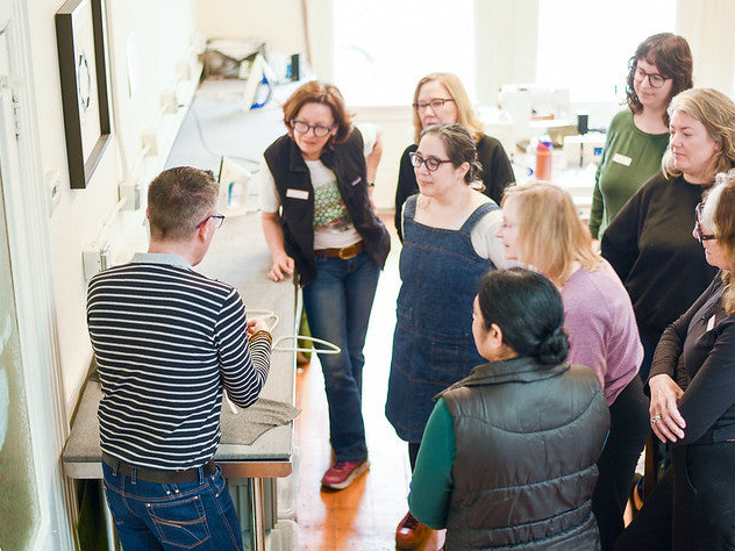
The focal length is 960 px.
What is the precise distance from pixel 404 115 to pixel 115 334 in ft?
17.5

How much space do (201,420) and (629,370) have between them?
119 cm

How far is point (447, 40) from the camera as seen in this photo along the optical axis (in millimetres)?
7213

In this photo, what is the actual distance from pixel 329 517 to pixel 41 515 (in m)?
1.59

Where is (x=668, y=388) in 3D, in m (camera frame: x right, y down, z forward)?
(0.78, 0.29, 2.45)

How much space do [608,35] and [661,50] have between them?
405cm

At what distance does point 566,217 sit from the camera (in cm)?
253

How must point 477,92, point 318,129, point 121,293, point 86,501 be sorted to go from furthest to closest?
point 477,92, point 318,129, point 86,501, point 121,293

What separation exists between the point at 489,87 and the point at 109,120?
442 cm

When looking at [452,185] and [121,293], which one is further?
[452,185]

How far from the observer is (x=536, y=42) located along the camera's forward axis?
7.09 metres

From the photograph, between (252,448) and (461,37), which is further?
(461,37)

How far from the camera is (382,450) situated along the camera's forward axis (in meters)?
4.11

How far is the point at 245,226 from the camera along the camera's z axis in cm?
403

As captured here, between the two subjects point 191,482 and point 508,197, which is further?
point 508,197

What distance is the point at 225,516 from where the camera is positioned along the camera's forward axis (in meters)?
2.30

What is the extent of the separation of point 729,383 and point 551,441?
500mm

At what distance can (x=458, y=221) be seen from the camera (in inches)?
116

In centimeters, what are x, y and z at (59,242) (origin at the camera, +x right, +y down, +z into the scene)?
(-80, -9, 254)

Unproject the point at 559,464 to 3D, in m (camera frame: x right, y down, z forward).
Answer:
(0.41, 0.40, 2.01)

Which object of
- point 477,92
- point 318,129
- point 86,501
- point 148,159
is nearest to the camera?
point 86,501

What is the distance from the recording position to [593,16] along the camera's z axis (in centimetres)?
719

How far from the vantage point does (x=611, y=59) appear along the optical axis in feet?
23.9
